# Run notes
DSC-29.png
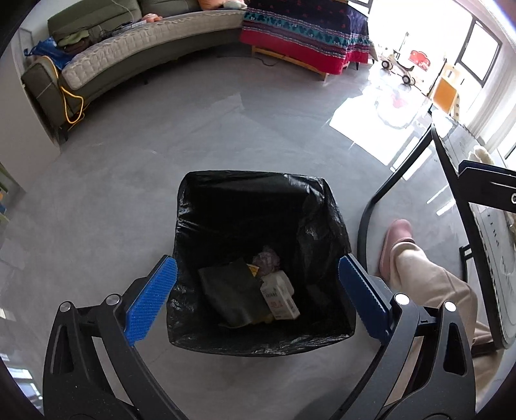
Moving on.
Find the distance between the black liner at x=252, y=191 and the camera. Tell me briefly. Roughly 39.5 cm.
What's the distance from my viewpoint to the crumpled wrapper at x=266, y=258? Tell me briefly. About 47.8 cm from the camera.
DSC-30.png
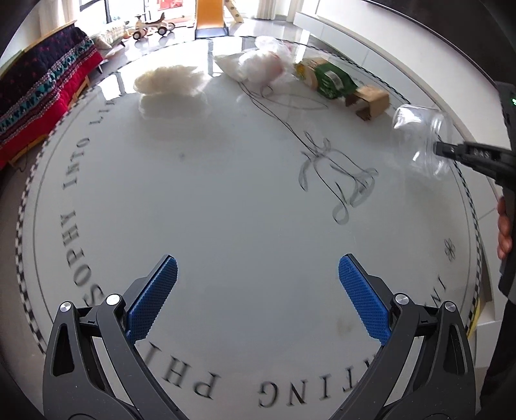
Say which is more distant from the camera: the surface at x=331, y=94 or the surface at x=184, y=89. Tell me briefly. The surface at x=331, y=94 is the more distant one.
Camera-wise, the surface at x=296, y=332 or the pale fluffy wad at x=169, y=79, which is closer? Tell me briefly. The closer one is the surface at x=296, y=332.
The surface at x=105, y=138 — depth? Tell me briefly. Roughly 17.3 cm.
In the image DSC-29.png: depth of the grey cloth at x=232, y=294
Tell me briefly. Roughly 40.7 cm from the viewpoint.
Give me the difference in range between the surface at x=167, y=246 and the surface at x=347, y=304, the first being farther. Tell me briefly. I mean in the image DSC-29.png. Something like 21.4 cm.
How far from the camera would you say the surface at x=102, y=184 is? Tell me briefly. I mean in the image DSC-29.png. It's about 60.0 cm away.
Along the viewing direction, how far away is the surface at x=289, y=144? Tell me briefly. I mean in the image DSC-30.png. Somewhere near 19.5 cm.
